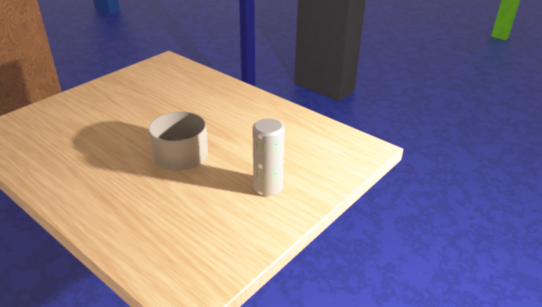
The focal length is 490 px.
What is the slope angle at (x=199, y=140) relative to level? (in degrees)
90
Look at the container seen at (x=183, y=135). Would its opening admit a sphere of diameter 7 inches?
No.
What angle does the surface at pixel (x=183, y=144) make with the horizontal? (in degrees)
90
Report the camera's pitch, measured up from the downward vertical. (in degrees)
55
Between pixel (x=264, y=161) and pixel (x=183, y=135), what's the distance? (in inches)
10
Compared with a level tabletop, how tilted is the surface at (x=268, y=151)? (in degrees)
90
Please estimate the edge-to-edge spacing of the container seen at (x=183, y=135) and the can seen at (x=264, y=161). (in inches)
5
